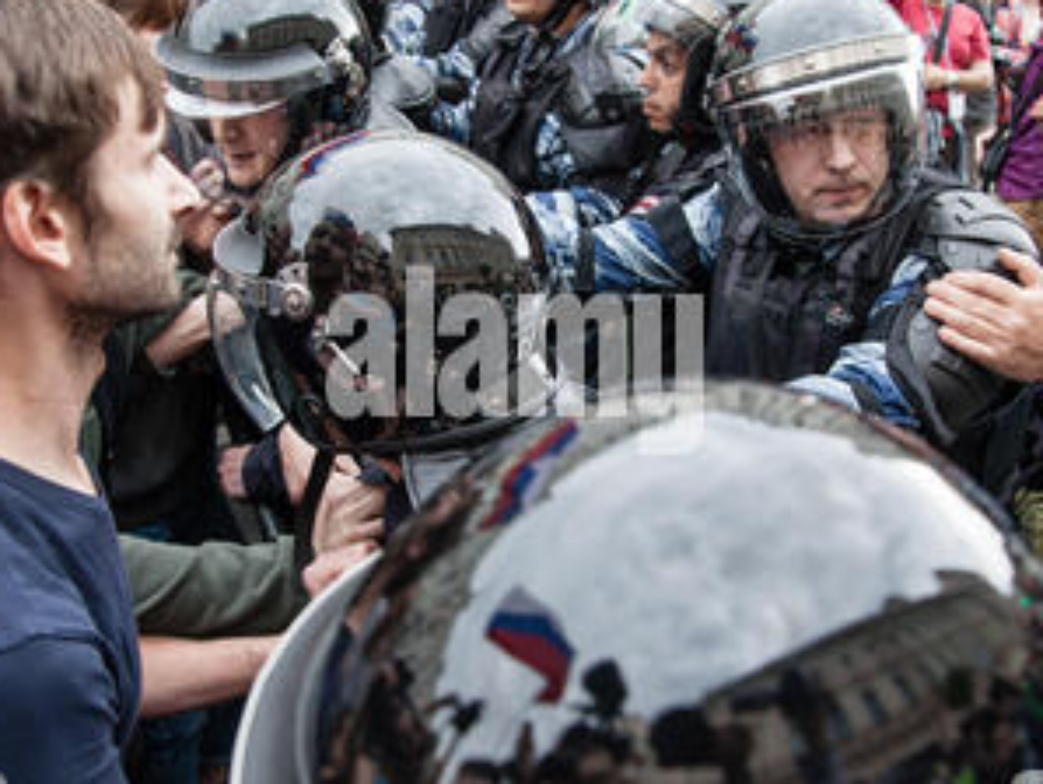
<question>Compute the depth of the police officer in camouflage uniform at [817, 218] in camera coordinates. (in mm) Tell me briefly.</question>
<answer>Somewhere near 1347 millimetres.</answer>
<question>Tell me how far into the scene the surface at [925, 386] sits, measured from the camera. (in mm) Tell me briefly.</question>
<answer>Close to 1073 millimetres.</answer>
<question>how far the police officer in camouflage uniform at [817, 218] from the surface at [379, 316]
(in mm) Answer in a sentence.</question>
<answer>My estimate is 539 millimetres.</answer>
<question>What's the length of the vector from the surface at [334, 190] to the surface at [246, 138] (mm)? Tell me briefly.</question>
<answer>Estimated: 724 millimetres.</answer>
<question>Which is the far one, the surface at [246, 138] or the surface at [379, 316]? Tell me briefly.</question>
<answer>Looks like the surface at [246, 138].</answer>
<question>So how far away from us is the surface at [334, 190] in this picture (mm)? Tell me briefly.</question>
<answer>Close to 1138 millimetres.</answer>
